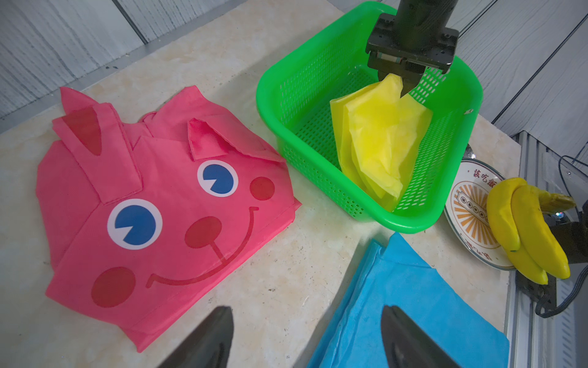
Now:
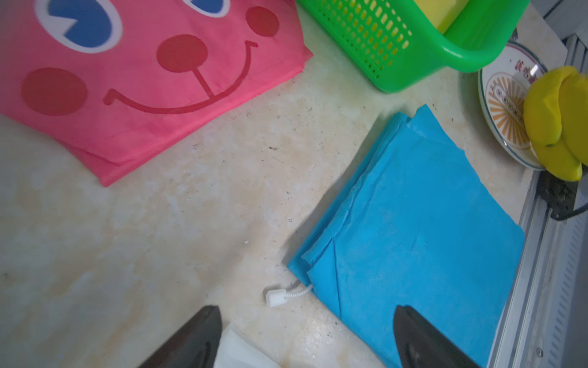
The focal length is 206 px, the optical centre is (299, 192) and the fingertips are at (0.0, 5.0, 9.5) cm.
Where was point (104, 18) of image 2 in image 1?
[151, 219]
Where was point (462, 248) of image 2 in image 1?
out of view
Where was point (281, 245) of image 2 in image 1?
out of view
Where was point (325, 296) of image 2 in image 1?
out of view
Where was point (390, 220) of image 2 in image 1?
[375, 350]
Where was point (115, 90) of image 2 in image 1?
[155, 274]
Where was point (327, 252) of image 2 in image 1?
out of view
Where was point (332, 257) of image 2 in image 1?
out of view
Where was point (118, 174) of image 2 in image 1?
[150, 340]
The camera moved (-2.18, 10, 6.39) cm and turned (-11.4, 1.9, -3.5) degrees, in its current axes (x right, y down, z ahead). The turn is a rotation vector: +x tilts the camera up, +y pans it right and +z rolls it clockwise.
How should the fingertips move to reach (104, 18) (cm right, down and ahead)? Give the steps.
Same point in image 1: (151, 219)
Lens distortion: small, but non-square pixels can throw off triangulation
Depth by eye ≈ 16.2 cm
Right of the camera ≈ -15.4 cm
Down from the camera ≈ -12.9 cm
From the fingertips = (right, down, depth) - fingertips = (-15.4, -12.9, 16.2) - (0.0, 5.0, 9.5) = (-15.4, -17.9, 6.7) cm
If I closed now, would that point be between the fingertips? no
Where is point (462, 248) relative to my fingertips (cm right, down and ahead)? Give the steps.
Same point in image 1: out of view, so can't triangulate
Depth by eye ≈ 23.4 cm
Right of the camera ≈ 18.6 cm
Down from the camera ≈ 5.9 cm
From the fingertips = (right, down, depth) - fingertips = (18.6, 5.9, 23.4) - (0.0, 5.0, 9.5) = (18.6, 0.9, 13.9) cm
If I closed now, would that point be between the fingertips? no
